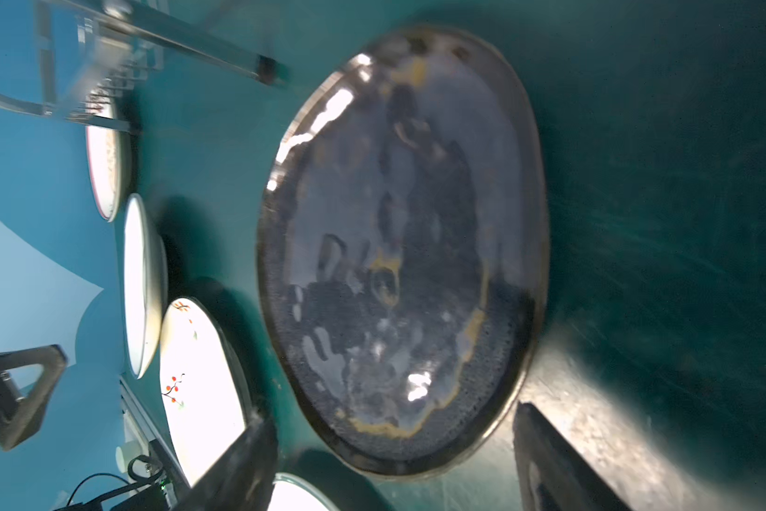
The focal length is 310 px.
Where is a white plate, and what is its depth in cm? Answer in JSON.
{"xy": [202, 400], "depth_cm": 32.2}
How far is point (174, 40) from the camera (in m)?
0.17
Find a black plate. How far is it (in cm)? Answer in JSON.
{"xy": [404, 233], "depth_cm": 14.0}
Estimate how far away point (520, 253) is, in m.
0.10
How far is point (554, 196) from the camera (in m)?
0.11
